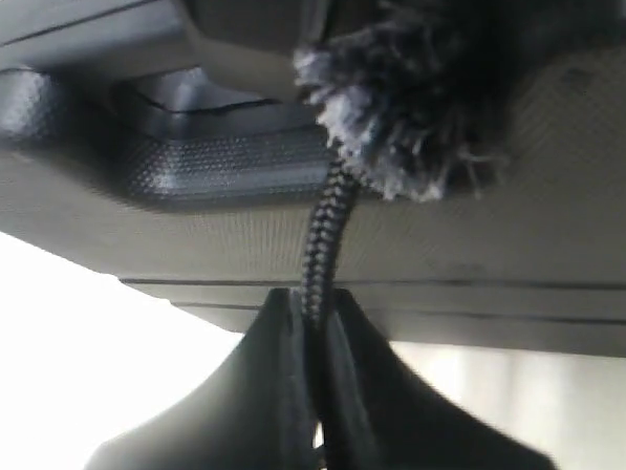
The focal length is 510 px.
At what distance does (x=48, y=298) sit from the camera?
0.46m

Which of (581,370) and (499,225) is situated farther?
(581,370)

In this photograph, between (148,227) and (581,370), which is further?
(581,370)

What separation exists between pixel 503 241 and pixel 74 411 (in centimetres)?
37.1

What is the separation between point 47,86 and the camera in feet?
0.42

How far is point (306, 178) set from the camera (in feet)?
0.45

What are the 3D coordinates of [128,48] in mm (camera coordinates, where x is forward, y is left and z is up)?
(114, 41, 41)

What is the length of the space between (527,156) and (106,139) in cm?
10.9

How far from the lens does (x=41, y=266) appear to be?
448mm

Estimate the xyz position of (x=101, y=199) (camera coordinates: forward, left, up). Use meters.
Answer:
(0.156, 0.064, 0.011)

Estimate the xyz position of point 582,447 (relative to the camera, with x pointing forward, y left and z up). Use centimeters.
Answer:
(24.2, -12.3, -9.7)

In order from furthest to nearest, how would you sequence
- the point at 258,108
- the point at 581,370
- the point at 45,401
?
the point at 45,401, the point at 581,370, the point at 258,108

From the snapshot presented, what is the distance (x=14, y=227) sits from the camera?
0.627 ft

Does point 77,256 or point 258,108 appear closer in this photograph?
point 258,108

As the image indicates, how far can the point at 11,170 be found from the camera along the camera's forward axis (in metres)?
0.14

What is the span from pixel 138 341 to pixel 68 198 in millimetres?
262

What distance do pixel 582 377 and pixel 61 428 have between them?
36.6cm

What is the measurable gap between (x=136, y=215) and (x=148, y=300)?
0.851 feet

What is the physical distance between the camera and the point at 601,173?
11.5 cm

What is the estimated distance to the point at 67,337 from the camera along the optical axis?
439 mm

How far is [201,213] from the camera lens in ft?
0.51

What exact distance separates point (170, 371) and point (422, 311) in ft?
0.70

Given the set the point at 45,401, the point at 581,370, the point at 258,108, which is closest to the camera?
the point at 258,108
